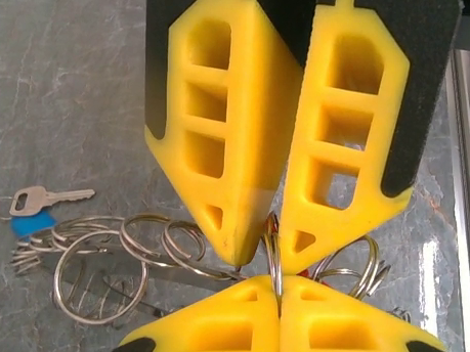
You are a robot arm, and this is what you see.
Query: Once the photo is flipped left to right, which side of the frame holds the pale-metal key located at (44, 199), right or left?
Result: right
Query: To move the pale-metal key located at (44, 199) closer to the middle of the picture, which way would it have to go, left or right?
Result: right
